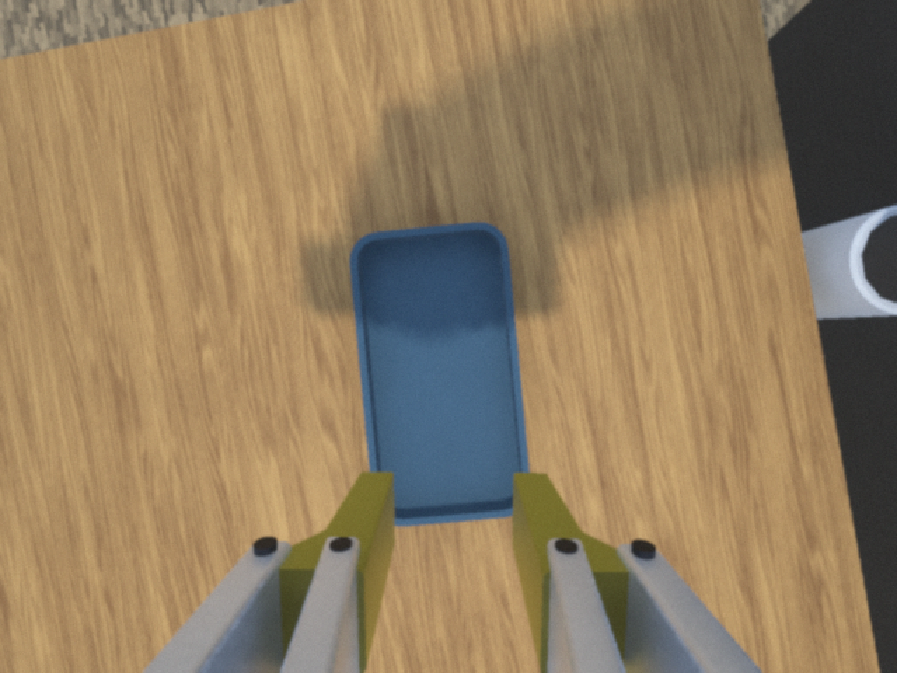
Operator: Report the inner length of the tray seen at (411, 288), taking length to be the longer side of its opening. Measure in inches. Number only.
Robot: 9.0
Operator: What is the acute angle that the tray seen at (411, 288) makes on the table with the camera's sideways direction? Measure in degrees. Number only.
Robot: 85
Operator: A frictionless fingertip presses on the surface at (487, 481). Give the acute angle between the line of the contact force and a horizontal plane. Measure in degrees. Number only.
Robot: 90
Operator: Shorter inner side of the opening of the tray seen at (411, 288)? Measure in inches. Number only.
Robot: 4.6
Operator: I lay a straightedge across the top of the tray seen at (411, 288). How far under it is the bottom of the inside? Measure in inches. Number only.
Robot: 0.7
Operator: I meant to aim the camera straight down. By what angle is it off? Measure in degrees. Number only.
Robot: 1
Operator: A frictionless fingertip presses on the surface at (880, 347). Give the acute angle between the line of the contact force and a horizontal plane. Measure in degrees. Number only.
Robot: 0
